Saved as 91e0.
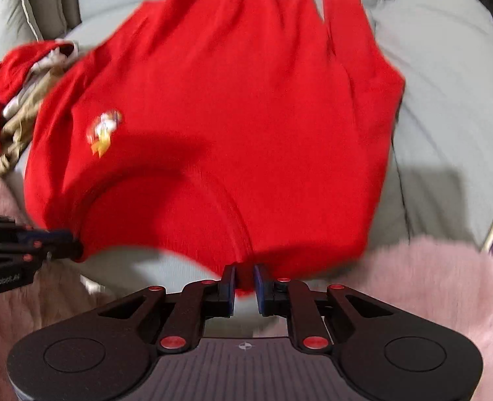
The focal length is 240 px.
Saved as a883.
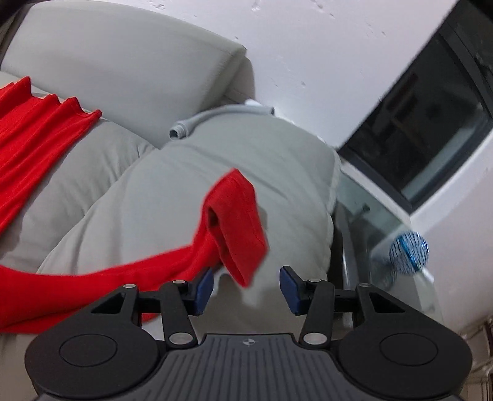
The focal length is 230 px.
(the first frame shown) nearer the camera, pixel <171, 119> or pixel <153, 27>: pixel <171, 119>
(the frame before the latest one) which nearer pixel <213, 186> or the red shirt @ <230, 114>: pixel <213, 186>
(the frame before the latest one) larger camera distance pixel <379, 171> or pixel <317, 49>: pixel <317, 49>
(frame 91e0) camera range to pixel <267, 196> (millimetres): 183
